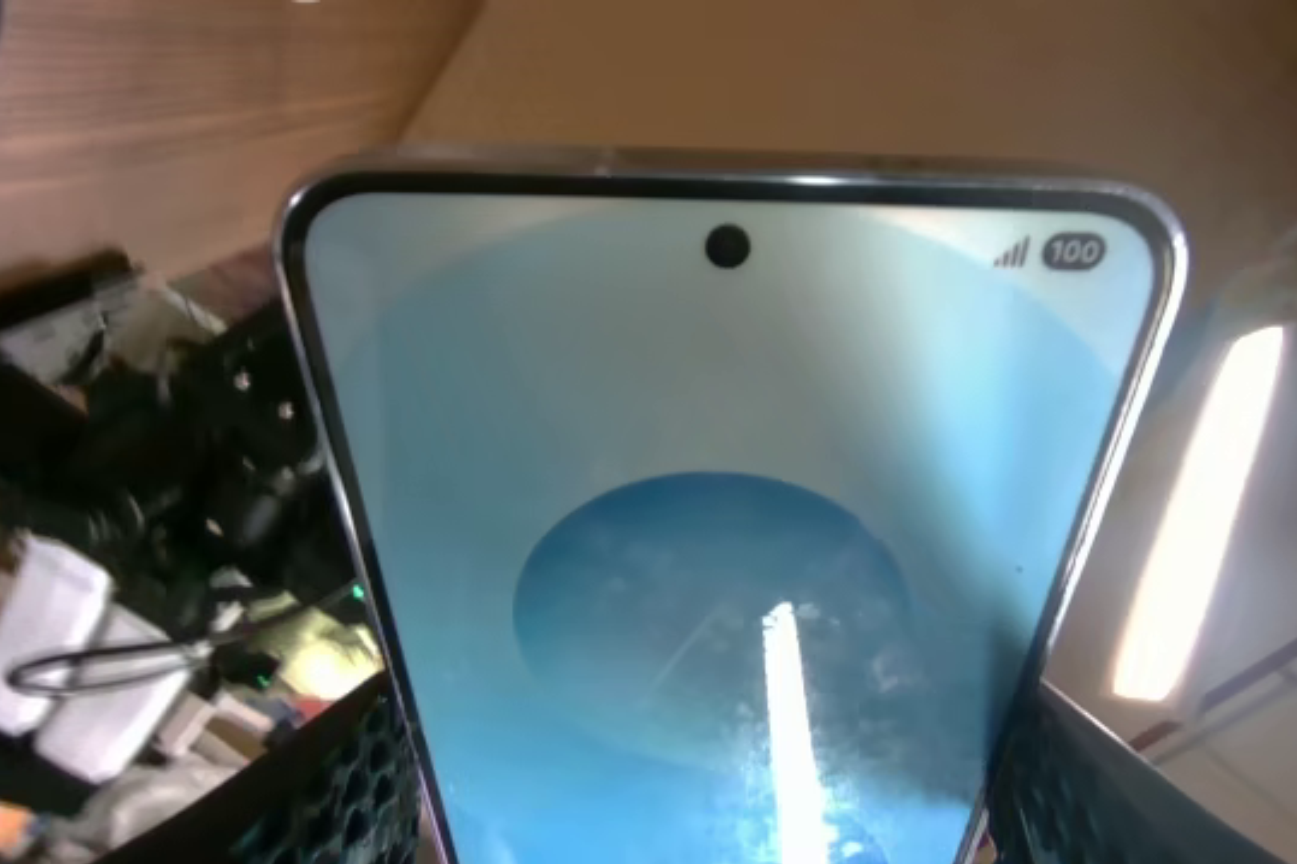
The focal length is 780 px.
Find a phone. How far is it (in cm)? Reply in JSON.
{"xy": [730, 388], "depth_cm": 6.6}
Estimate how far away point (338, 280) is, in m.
0.063
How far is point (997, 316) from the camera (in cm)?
6.2
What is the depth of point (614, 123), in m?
0.818
